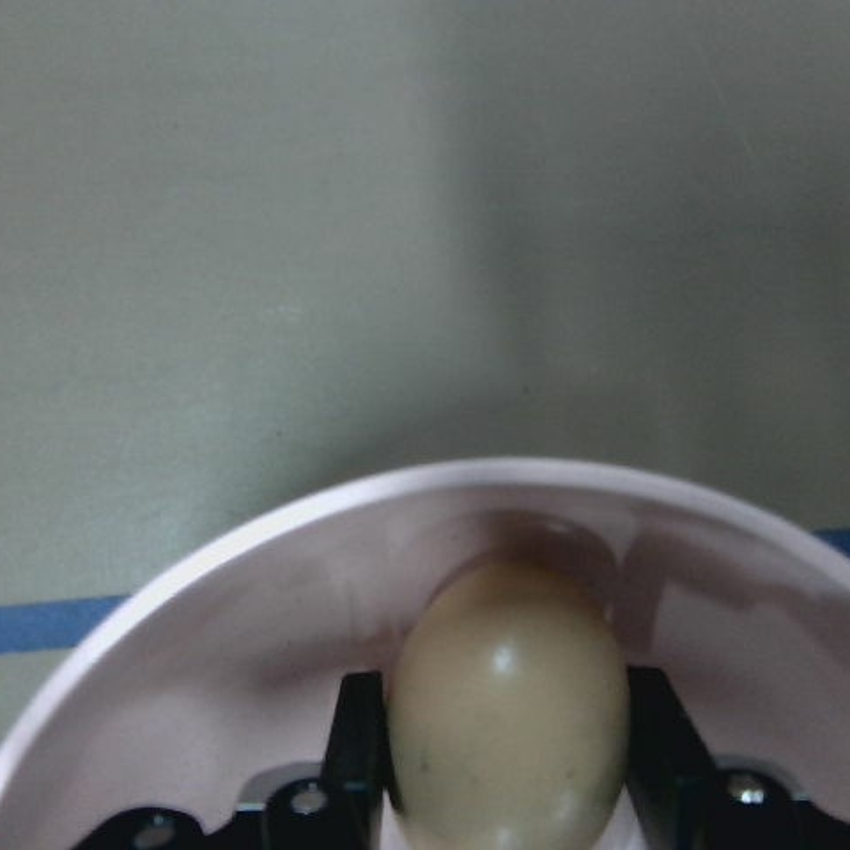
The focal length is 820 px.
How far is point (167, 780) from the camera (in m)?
0.149
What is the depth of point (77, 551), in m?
0.170
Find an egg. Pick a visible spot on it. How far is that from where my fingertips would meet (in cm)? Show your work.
Where the fingertips would meet: at (500, 721), depth ≈ 16.0 cm
Egg: at (509, 682), depth ≈ 13.4 cm
Ahead = object depth − fingertip depth = 13.4 − 16.0 = -2.6 cm
Right of the fingertips ≈ 0.0 cm
Down from the fingertips ≈ -1.6 cm
Total distance = √(ahead² + right² + down²) = √((-2.6)² + 0.0² + (-1.6)²) = 3.1 cm
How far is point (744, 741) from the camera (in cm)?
16.4
